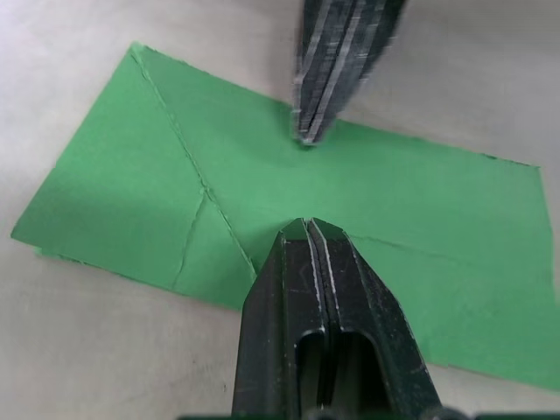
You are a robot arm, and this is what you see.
Range to the spot at (217, 163)?
=> ~10.5 centimeters
How far away from the viewer does the spot at (153, 208) sit?
=> ~9.6 centimeters
How far does the spot at (58, 38) lie from the point of view of this shot?
=> ~11.8 centimeters
Which has more distance from the camera: the spot at (128, 316) or the spot at (521, 263)?
=> the spot at (521, 263)
distance from camera to the spot at (545, 311)?
=> ~10.4 centimeters
What is the direct line distance between the spot at (545, 311) and the spot at (217, 163)?
=> ~11.0 centimeters
